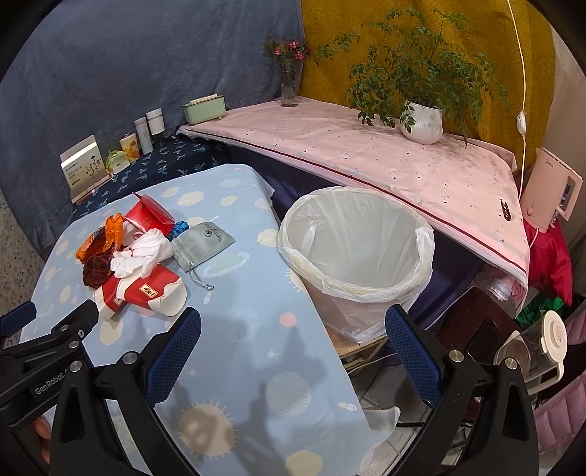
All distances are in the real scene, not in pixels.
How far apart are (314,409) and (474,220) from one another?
0.407m

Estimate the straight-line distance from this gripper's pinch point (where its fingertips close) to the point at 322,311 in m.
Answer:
0.198

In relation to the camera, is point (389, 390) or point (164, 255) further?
point (389, 390)

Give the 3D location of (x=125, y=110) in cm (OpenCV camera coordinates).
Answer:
(-80.5, -64.5, 70.3)

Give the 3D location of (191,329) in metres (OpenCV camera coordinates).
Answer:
(-0.049, 0.039, 0.094)

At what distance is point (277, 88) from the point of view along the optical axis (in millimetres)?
1172

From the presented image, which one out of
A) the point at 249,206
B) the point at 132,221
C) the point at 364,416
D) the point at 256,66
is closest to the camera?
the point at 364,416

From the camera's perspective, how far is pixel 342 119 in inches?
31.18

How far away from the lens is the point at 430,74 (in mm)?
430

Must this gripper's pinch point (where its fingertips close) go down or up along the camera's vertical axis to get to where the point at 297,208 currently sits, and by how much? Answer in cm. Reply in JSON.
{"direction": "up", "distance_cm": 10.2}

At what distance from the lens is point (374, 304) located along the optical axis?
27.2cm

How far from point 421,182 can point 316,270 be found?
0.329 m

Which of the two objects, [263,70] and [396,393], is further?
[263,70]

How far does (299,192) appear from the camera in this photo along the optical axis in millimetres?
818

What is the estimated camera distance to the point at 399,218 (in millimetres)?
405

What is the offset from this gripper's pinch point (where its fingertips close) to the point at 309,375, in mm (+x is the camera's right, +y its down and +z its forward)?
(15, 99, 81)

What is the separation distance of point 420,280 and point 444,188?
28.1cm

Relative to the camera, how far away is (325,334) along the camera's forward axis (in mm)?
251

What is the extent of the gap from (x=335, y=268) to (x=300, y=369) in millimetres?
348

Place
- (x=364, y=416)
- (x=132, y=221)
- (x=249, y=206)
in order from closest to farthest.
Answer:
(x=364, y=416) < (x=132, y=221) < (x=249, y=206)

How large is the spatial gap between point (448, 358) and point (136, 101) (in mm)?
1275

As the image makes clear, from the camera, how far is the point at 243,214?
1.345 feet

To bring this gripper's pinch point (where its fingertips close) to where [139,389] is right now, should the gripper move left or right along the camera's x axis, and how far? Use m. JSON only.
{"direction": "left", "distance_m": 0.051}

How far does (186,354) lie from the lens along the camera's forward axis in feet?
0.281

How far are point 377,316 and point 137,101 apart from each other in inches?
49.21

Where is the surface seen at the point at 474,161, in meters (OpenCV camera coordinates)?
(0.623, -0.294, 0.560)

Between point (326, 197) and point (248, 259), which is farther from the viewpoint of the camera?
point (326, 197)
